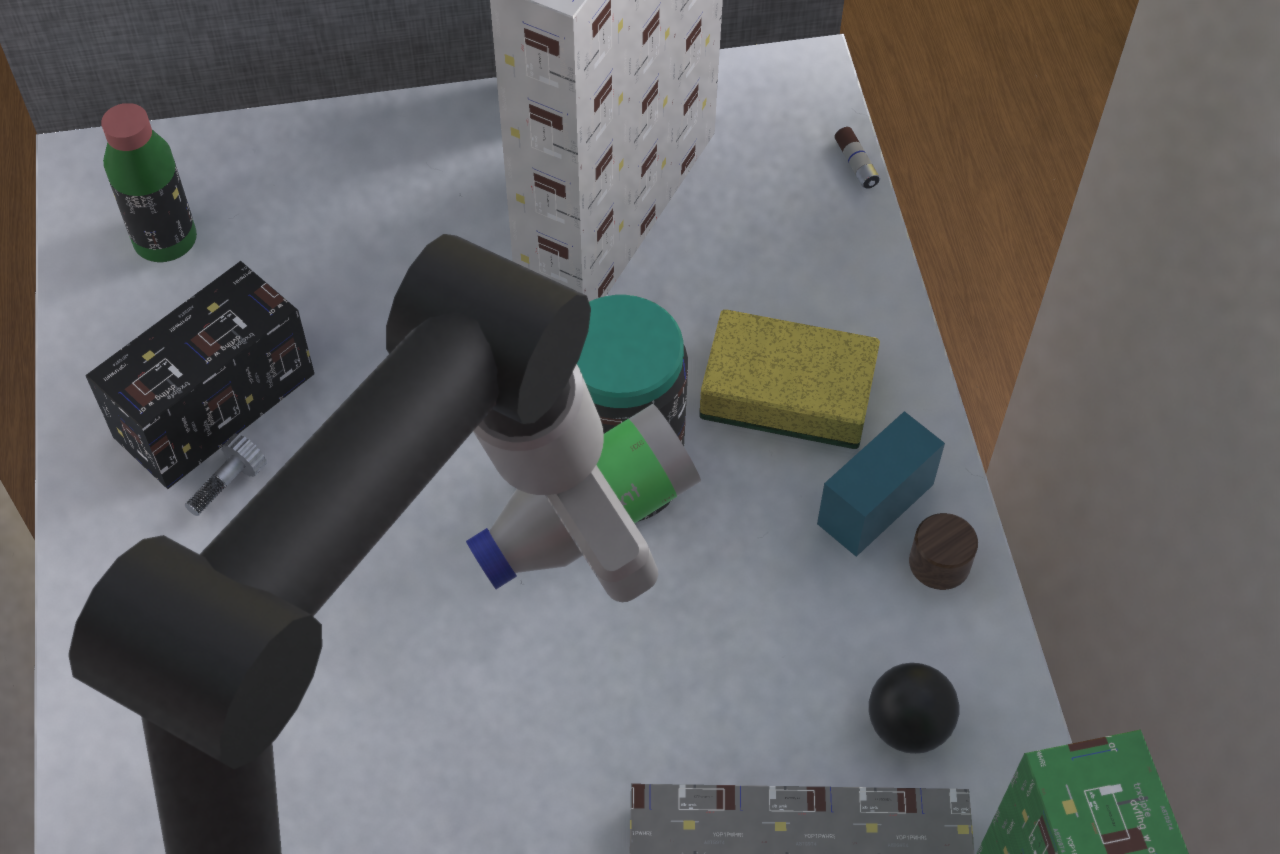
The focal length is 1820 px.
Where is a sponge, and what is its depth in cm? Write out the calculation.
Position in the image: (789, 378)
Edges: (708, 362), (869, 394)
Size in pixels = √((869 - 708)² + (394 - 362)²) = 164 px
True size ≈ 10.7 cm
Depth = focal length × true size / size in pixels = 1820 × 10.7 / 164 = 118.7 cm
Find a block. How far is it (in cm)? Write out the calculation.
Position in the image: (880, 483)
Edges: (827, 532), (932, 433)
Size in pixels = √((932 - 827)² + (532 - 433)²) = 144 px
True size ≈ 9.1 cm
Depth = focal length × true size / size in pixels = 1820 × 9.1 / 144 = 115.0 cm
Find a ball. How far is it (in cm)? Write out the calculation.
Position in the image: (913, 708)
Edges: (868, 708), (958, 708)
Size in pixels = 958 - 868 = 90 px
True size ≈ 5.2 cm
Depth = focal length × true size / size in pixels = 1820 × 5.2 / 90 = 105.2 cm
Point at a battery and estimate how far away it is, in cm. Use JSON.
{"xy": [857, 157], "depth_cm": 132.2}
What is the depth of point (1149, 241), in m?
1.50
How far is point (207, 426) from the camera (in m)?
1.18
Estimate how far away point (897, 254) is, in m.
1.29
